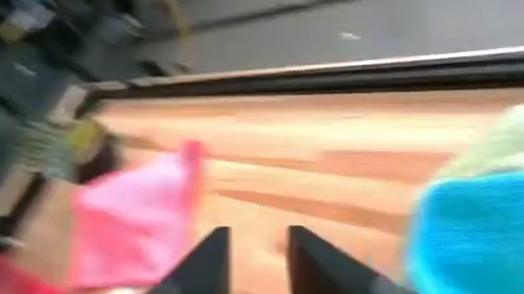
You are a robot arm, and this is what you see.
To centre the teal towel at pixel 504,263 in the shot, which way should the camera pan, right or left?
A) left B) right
B
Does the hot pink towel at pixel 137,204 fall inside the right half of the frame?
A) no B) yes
A
